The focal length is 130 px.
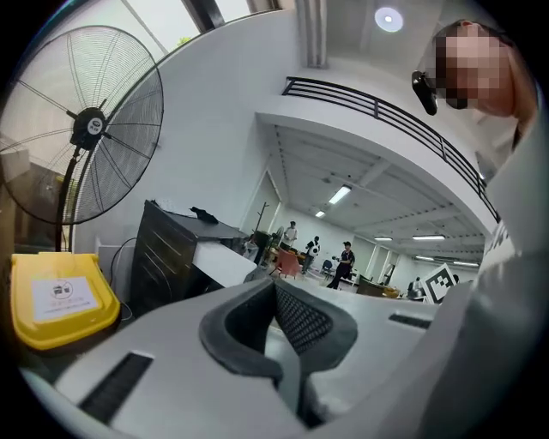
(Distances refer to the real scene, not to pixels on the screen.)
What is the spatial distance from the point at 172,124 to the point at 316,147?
7.288 ft

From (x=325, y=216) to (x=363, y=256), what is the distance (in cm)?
251.0

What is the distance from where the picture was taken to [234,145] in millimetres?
1500

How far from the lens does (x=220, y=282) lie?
0.445m

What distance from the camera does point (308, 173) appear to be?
3.215 metres

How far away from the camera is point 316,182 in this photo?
348.3cm

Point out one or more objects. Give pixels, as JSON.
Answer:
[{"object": "yellow plastic bin", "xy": [56, 300]}, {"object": "big black pedestal fan", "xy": [86, 129]}]

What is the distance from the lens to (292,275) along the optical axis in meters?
3.249

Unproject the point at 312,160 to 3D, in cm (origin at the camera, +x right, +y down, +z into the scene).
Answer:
(84.8, -121.7, 261.3)

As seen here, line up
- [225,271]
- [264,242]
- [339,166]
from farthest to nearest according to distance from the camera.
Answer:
1. [264,242]
2. [339,166]
3. [225,271]

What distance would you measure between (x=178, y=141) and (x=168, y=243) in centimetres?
85.4

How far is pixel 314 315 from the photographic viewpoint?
6.2 centimetres

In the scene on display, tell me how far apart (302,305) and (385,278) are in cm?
761.6

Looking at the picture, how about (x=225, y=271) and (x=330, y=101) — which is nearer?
(x=225, y=271)

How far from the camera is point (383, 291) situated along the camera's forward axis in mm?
3094

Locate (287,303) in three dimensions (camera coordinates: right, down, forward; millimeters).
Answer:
(10, 63, 83)

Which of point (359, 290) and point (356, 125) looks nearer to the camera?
point (356, 125)

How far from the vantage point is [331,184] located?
319.7 cm
